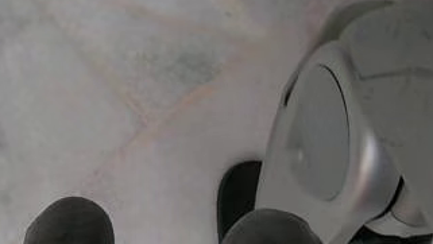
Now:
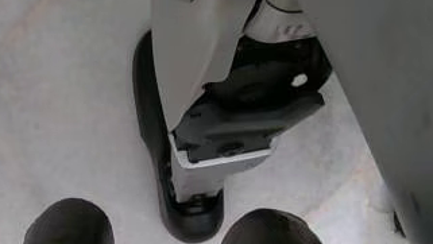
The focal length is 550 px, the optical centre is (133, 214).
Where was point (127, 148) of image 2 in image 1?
out of view
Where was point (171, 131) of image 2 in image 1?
out of view
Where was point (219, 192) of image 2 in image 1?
out of view
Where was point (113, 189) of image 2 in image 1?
out of view
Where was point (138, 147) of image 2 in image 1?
out of view
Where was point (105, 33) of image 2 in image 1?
[193, 165]
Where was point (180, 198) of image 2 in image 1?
out of view
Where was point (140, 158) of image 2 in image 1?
out of view
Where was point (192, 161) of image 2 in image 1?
out of view
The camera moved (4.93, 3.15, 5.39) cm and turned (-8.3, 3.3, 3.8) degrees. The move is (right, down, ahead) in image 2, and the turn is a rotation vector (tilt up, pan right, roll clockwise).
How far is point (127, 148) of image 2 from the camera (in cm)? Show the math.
Match in image 1: out of view, so can't triangulate
Depth by eye ≈ 53.6 cm
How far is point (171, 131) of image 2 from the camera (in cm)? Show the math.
Match in image 1: out of view, so can't triangulate
Depth by eye ≈ 32.0 cm
